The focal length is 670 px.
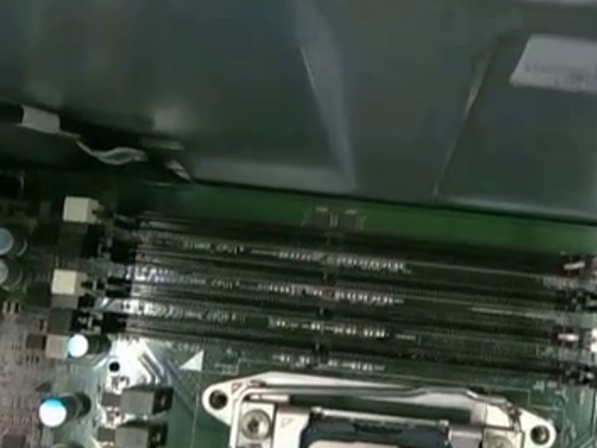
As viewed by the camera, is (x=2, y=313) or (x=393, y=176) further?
(x=2, y=313)

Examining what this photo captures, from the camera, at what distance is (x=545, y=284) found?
0.191 metres

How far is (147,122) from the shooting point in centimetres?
16.2

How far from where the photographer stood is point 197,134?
16.8 cm

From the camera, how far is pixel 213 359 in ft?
0.666

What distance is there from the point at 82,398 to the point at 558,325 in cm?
14.3

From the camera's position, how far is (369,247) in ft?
0.656

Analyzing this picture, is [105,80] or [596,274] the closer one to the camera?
[105,80]

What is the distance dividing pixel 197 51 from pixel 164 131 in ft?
0.199

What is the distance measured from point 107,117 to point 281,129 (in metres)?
0.044

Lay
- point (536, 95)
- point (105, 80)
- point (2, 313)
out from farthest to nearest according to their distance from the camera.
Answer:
point (2, 313) > point (105, 80) > point (536, 95)

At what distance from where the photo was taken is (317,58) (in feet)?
0.344

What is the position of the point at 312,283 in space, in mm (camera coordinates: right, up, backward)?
(4, -18, -200)

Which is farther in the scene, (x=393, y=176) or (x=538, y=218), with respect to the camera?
(x=538, y=218)

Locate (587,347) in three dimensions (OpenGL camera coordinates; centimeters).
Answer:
(8.1, -3.5, -17.8)

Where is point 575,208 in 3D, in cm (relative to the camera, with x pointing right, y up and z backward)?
(7.9, 0.5, -18.3)

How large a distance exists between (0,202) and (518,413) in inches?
6.64

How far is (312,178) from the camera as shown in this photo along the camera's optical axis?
0.621 feet

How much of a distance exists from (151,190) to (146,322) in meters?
0.040

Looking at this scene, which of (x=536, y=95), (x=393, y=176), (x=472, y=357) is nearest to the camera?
(x=536, y=95)

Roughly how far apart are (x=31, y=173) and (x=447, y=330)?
0.445 feet

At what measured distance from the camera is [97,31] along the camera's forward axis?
10.9cm

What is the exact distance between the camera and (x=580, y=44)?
0.276 feet
